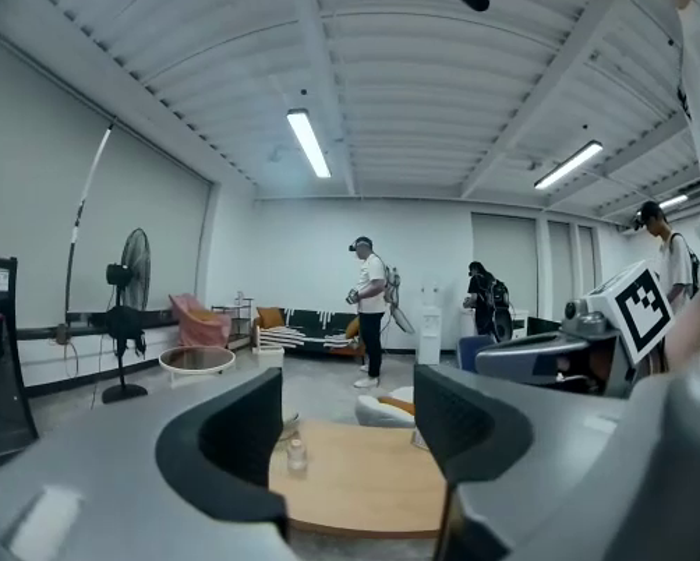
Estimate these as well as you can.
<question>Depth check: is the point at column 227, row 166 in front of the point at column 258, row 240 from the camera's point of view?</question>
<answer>yes</answer>
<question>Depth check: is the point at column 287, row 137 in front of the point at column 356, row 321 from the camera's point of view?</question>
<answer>yes</answer>
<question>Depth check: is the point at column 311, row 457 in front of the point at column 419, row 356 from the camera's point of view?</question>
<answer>yes</answer>
